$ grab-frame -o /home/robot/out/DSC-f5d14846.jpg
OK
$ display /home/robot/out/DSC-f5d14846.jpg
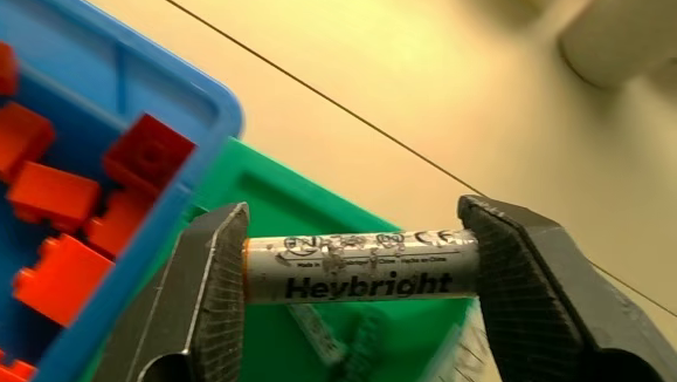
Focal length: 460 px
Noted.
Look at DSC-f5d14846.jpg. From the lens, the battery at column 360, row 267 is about 9.4 cm away.
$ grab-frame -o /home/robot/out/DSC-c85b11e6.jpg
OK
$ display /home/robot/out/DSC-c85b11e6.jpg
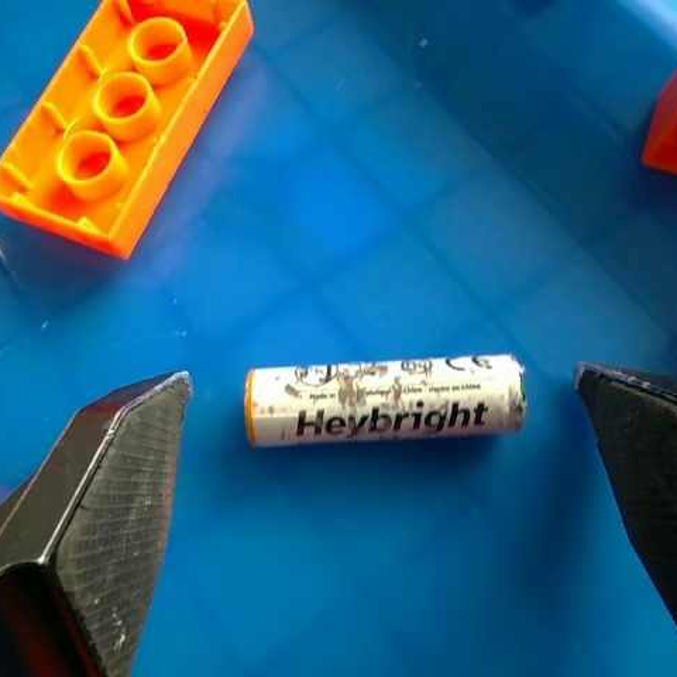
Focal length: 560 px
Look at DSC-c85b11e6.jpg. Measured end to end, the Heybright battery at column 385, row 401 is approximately 4.6 cm.
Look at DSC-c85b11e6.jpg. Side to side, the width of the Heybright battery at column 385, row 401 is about 1.3 cm.
